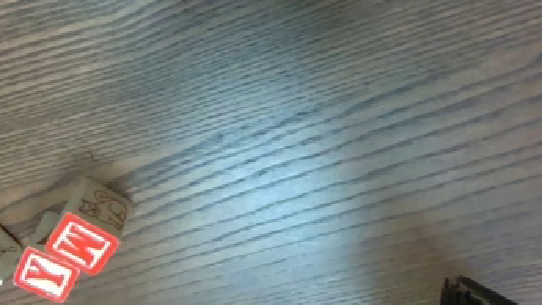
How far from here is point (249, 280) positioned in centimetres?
29.8

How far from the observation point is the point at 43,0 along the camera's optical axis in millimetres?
208

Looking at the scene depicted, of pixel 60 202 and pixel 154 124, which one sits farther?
pixel 60 202

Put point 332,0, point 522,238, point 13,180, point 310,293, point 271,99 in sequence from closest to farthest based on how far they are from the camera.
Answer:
point 332,0 → point 271,99 → point 13,180 → point 522,238 → point 310,293

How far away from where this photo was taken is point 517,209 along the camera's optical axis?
274 millimetres

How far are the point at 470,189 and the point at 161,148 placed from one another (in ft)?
0.498

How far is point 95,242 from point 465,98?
18.4cm

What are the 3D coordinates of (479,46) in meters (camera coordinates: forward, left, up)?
(0.227, -0.086, 0.045)

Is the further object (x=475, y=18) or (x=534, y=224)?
(x=534, y=224)

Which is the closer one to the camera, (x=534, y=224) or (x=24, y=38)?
(x=24, y=38)

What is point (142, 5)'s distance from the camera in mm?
211

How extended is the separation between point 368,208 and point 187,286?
113 mm

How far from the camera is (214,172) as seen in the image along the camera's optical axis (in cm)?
25.8

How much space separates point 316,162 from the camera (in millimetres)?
256

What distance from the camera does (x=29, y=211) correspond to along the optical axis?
0.885ft

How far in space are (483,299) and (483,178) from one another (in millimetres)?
185

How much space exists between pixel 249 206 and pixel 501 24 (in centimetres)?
14.1

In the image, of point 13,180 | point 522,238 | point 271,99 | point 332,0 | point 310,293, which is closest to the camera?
point 332,0

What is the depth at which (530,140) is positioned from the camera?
0.252m

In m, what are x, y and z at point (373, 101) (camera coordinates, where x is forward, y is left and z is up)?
(0.240, -0.045, 0.023)

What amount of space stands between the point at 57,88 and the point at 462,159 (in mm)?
195

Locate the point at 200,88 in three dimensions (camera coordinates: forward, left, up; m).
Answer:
(0.234, 0.033, 0.030)

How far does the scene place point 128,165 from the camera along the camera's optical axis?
0.255m
